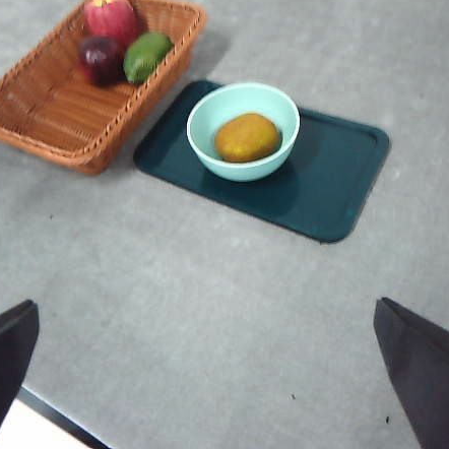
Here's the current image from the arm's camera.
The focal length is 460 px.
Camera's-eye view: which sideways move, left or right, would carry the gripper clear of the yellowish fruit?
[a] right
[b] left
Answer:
b
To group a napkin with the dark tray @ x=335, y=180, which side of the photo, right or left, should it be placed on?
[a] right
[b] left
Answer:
a
